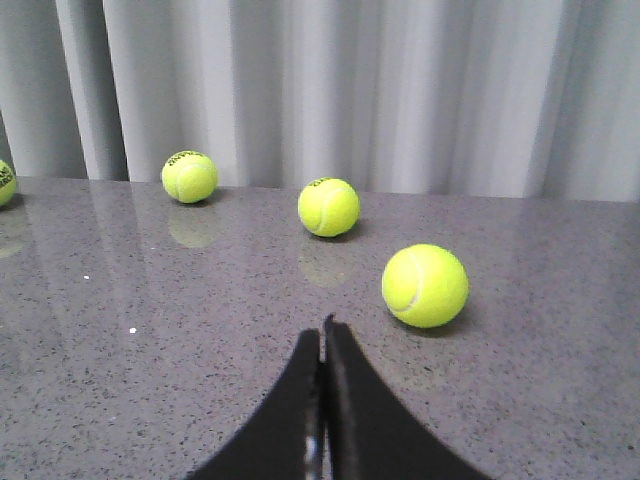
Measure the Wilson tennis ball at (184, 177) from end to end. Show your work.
Real size ≈ 6.7 cm
Edge pixels: (162, 177), (217, 177)
Size in the image = 217 − 162 = 55 px
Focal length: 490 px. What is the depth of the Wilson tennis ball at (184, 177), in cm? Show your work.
Depth = focal length × real size / size in the image = 490 × 6.7 / 55 = 59.7 cm
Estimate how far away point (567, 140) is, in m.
0.674
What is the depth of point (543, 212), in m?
0.630
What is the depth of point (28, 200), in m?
0.653
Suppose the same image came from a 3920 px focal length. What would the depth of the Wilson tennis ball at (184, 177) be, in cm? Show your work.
Depth = focal length × real size / size in the image = 3920 × 6.7 / 55 = 477.5 cm
